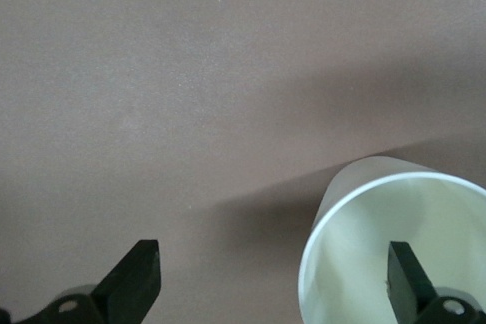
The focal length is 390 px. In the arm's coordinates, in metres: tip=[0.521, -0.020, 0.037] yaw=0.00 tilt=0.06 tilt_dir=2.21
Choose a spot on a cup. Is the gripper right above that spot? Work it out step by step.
Cup: pixel (471, 246)
Where the gripper would land: (282, 228)
Gap right in the image ≈ 0.087 m
Gap up in the image ≈ 0.003 m
Image right, in the arm's axes = (cos(yaw), sin(yaw)) = (cos(0.00), sin(0.00)) = (1.000, 0.000)
Image up, in the arm's axes = (-sin(yaw), cos(yaw)) = (0.000, 1.000)
Move = gap right × image right + gap up × image up = 0.087 × (1.000, 0.000) + 0.003 × (0.000, 1.000) = (0.087, 0.003) m
New position = tip + move = (0.521, -0.020) + (0.087, 0.003) = (0.608, -0.017) m
Distance to move = √(0.087² + 0.003²) = 0.087 m
Lined up (within 0.02 m)? 0.087 ≥ 0.02, so no
